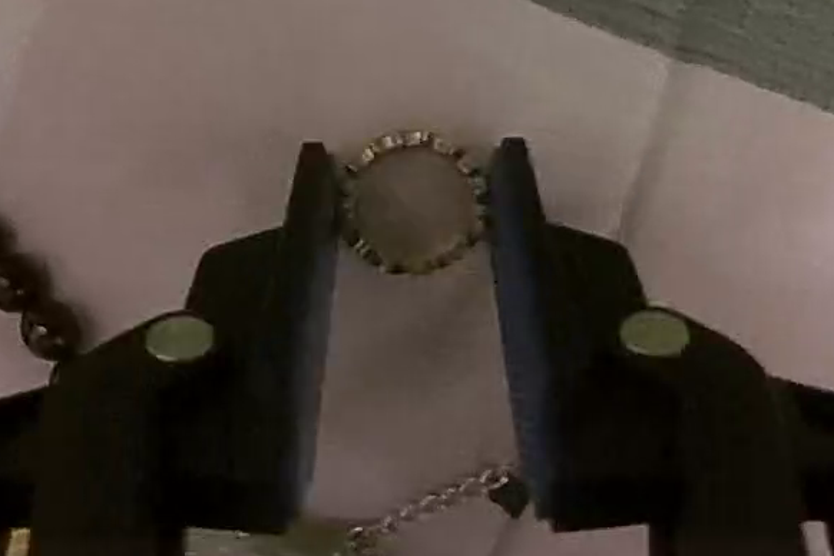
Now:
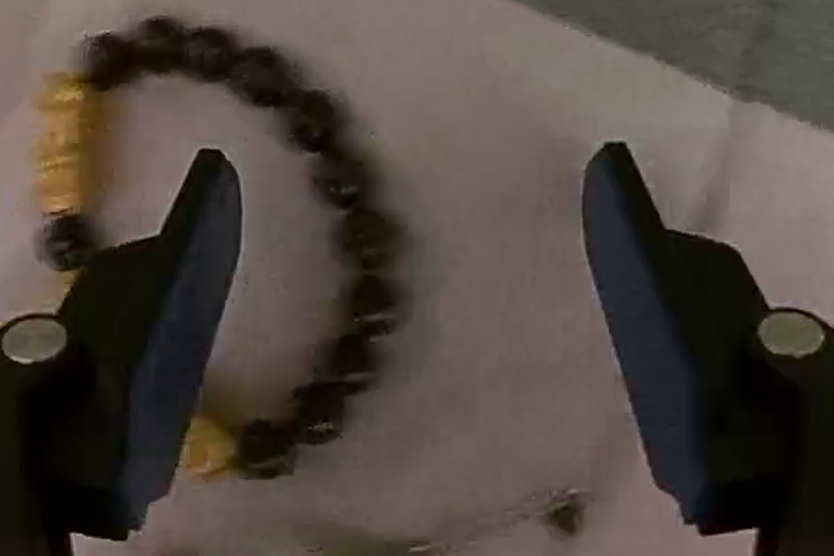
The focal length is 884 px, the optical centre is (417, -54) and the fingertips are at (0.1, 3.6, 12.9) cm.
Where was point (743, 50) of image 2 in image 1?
[682, 11]
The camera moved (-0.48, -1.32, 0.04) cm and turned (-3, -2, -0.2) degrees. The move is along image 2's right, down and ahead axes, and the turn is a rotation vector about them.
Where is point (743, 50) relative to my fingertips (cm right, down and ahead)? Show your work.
In image 1: (682, 11)
Lens distortion: large, but it has little effect on this depth
With the camera's turn undone = (682, 11) rotated by (3, 2, 0.2) degrees = (715, -34)
Shift in y = -34 - 50 = -84 px
Pixels from centre = -34 - (-54) = 20 px
Depth = (focal length × move down - pixels from centre × move ahead) / shift = (884 × (-1.32) - 20 × 0.04) / (-84) = (-1166.88 - 0.8) / (-84) = -1167.68 / (-84) = 13.9 cm
Right of the camera ≈ 5.4 cm
Down from the camera ≈ 1.7 cm
Offset = (right, down, depth) - fingertips = (5.4, 1.7, 13.9) - (0.1, 3.6, 12.9) = (5.3, -1.9, 1.0) cm
Between the fingers? no
